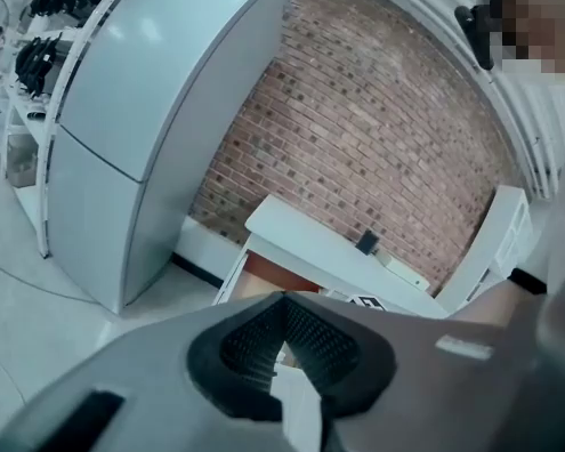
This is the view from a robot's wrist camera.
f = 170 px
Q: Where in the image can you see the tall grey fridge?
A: x=136, y=93
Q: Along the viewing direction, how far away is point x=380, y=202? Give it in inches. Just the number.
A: 40.2
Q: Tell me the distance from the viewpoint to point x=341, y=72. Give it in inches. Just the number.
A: 30.0
